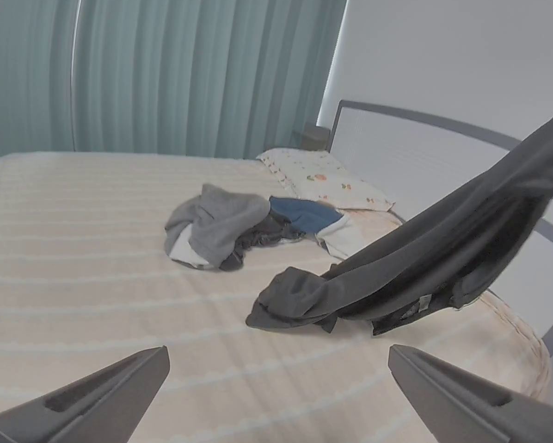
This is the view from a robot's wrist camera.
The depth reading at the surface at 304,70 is 61 inches.
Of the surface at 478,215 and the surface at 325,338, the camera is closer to the surface at 478,215.
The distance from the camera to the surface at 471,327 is 17 inches.
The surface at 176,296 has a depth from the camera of 16 inches.
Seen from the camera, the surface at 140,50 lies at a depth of 46 inches.
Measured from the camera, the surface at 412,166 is 34 inches away.
